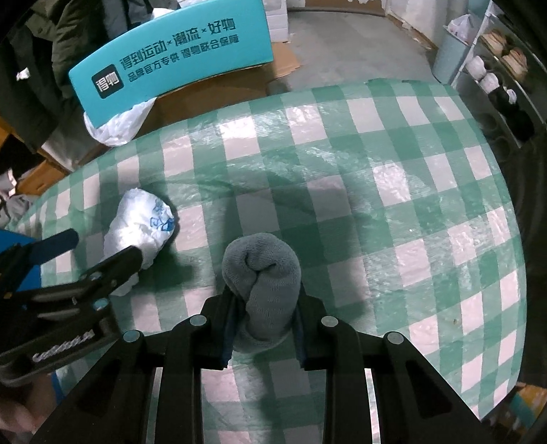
farther from lens, the surface at (304,315) or the surface at (106,143): surface at (106,143)
the green-and-white checked tablecloth at (399,194) depth estimate (millimeters): 167
depth to the surface at (238,174) (millimeters): 179
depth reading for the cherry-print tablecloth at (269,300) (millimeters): Can't see any cherry-print tablecloth
